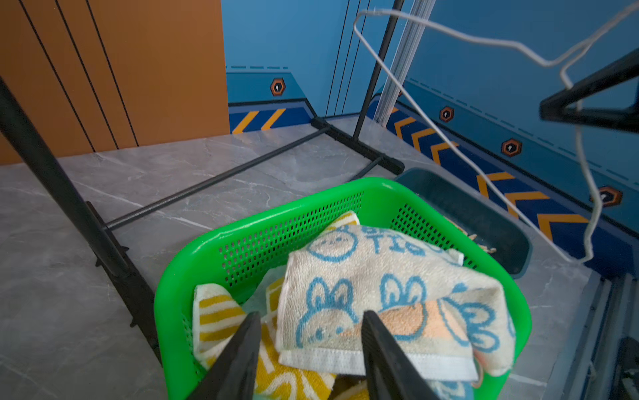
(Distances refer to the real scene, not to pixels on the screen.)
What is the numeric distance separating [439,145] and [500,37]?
0.295 m

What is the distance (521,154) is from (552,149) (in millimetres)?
58

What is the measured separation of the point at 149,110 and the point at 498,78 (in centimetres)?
85.6

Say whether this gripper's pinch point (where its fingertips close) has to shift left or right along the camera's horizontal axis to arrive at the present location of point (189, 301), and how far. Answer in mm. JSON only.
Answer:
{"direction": "left", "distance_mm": 125}

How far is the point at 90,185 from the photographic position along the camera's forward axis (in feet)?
1.294

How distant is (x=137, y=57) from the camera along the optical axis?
0.408 m

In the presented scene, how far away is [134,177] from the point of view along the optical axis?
16.79 inches

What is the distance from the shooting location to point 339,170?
571 millimetres

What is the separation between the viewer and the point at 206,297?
0.752 feet

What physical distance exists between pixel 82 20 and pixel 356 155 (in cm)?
58.6

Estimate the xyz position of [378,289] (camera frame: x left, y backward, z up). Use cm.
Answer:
(-5.1, -17.5, -6.8)

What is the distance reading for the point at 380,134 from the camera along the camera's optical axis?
0.770 meters

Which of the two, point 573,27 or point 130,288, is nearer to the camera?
point 130,288

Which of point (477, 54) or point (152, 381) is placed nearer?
point (152, 381)

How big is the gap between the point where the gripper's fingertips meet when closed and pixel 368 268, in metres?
0.107

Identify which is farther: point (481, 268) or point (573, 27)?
point (573, 27)

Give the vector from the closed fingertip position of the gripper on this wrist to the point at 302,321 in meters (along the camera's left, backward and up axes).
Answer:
(0.008, -0.076, -0.039)

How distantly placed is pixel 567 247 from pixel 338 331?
29.00 inches

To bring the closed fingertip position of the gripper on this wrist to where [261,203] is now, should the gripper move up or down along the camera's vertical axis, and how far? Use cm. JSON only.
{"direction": "up", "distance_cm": 3.7}

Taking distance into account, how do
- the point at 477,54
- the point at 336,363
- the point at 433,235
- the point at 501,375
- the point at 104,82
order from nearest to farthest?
the point at 336,363, the point at 501,375, the point at 433,235, the point at 104,82, the point at 477,54

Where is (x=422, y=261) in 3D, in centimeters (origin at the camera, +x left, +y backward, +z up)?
(-9.5, -19.3, -5.3)

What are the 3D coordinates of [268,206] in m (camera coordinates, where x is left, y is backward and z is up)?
(0.088, -0.436, -0.019)

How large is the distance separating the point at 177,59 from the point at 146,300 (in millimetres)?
417

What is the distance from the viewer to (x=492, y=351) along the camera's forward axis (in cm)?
19.0

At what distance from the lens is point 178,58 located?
0.442 meters

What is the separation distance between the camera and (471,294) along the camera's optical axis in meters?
0.199

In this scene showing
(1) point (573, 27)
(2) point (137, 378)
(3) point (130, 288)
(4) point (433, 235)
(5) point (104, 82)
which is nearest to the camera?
(2) point (137, 378)
